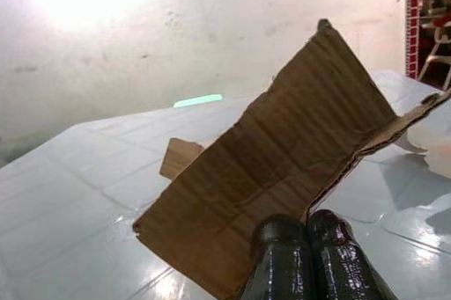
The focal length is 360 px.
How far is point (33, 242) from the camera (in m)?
0.316
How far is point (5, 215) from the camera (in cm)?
38.8
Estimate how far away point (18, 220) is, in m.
0.369
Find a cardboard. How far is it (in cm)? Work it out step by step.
Position in the image: (322, 115)
Opposite edges: (183, 273), (369, 77)
Size in pixels = sqrt((369 - 183)**2 + (273 - 77)**2) = 270 px
True size ~ 10.9 cm
Depth = focal length * true size / size in pixels = 360 * 10.9 / 270 = 14.5 cm
